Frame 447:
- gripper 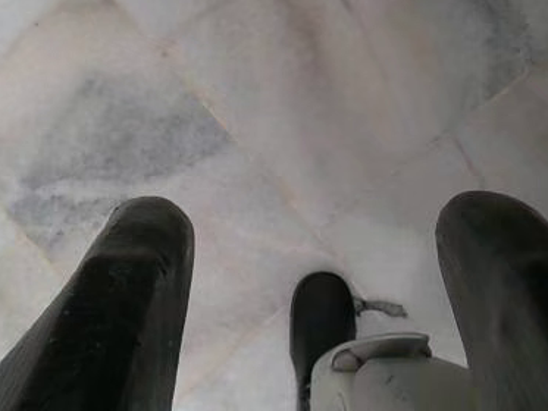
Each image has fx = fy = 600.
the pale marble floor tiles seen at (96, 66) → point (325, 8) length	0.266 m.
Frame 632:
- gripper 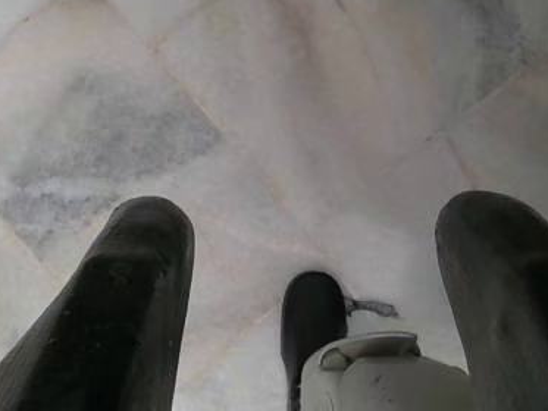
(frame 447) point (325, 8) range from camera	0.683 m.
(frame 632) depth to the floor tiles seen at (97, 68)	0.675 m.
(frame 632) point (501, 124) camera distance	0.674 m.
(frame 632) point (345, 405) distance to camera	0.279 m.
